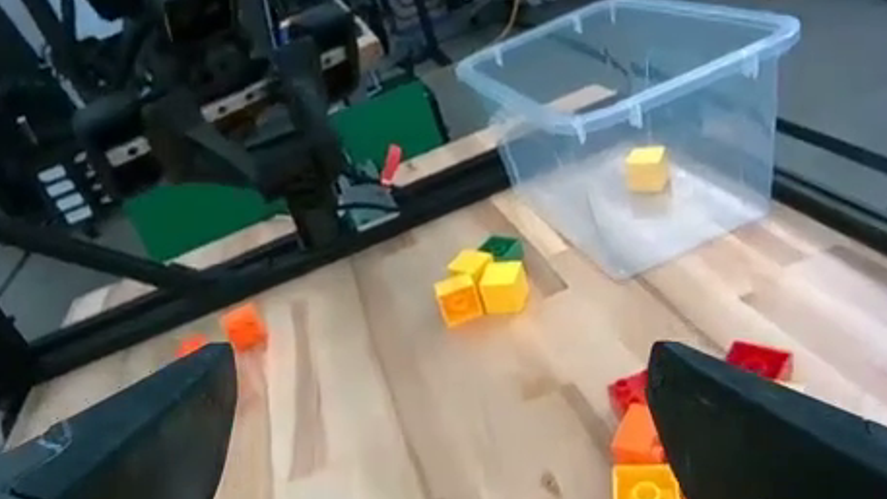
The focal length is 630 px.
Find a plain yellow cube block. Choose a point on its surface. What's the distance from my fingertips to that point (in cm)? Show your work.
Where the fingertips would meet: at (458, 377), depth ≈ 10.9 cm
Plain yellow cube block: at (505, 282), depth ≈ 50.2 cm
Forward = object depth - fingertip depth = 50.2 - 10.9 = 39.3 cm
Right of the fingertips ≈ 7.6 cm
Down from the fingertips ≈ -0.8 cm
Total distance = sqrt(forward^2 + right^2 + down^2) = sqrt(39.3^2 + 7.6^2 + (-0.8)^2) = 40.0 cm
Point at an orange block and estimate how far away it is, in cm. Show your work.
Position in the image: (635, 443)
Opposite edges: (638, 404), (638, 463)
Size in pixels = 463 - 404 = 59 px
Real size ≈ 3.4 cm
Depth = focal length * real size / size in pixels = 630 * 3.4 / 59 = 36.3 cm
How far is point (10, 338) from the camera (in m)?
0.662
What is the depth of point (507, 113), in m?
0.533
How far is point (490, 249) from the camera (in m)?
0.557
